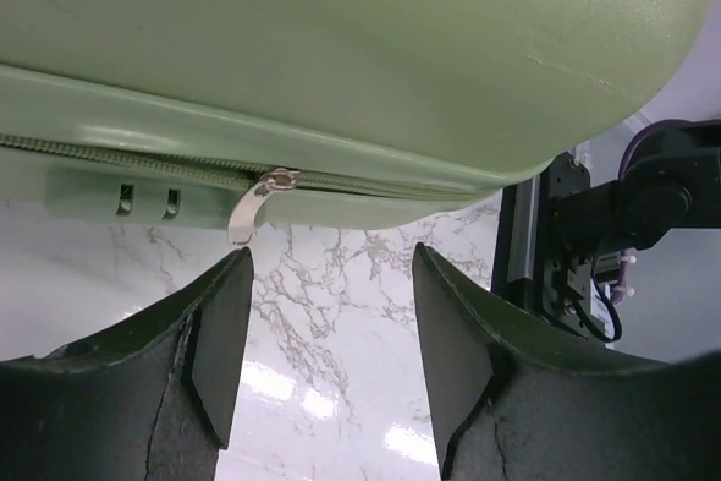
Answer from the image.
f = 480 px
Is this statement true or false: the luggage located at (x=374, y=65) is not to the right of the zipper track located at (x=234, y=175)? false
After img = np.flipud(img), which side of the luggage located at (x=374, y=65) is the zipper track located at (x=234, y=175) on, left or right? left
